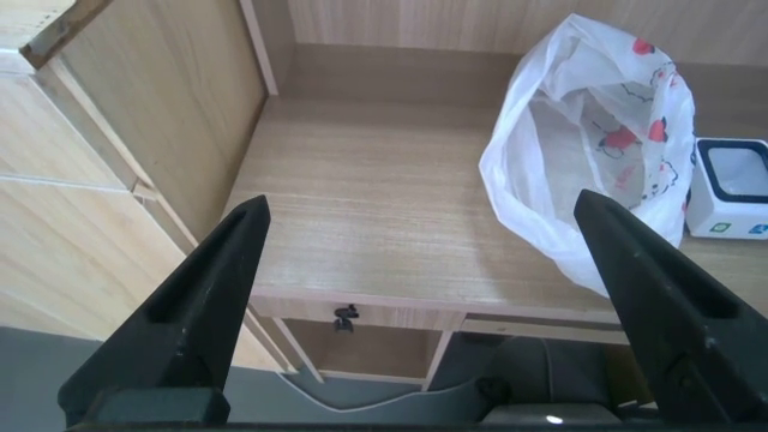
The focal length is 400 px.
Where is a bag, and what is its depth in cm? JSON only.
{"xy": [593, 131], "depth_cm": 57.5}
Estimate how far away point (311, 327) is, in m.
0.854
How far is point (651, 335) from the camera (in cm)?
9.2
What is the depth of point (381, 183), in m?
0.533
